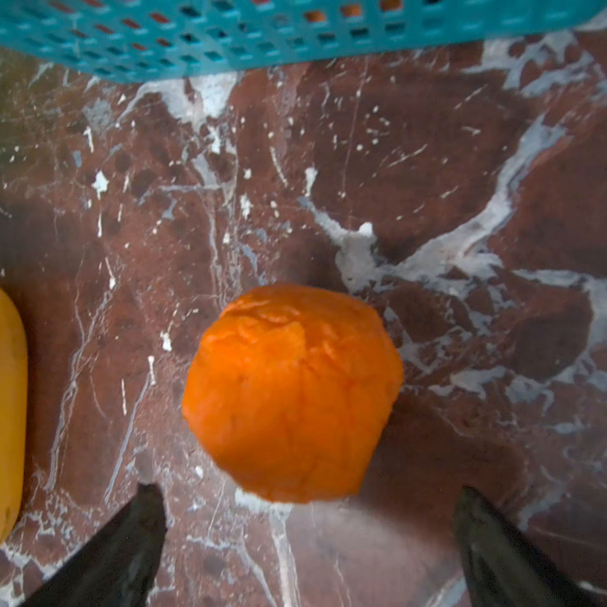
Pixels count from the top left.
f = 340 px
How far must the end effector travel sideways and vertically to aim directly at the teal basket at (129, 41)? In its own frame, the gripper should go toward the teal basket by 2.3 inches to the left and 4.3 inches up.
where's the bright orange at (294, 374) from the tool tip, lateral vertical and depth Relative to the gripper's fingertips, the bright orange at (294, 374) is positioned 0.1 inches to the left, 1.6 inches up and 0.0 inches forward.
What's the distance from my viewpoint to the teal basket? The distance from the camera to the teal basket is 4.4 inches.
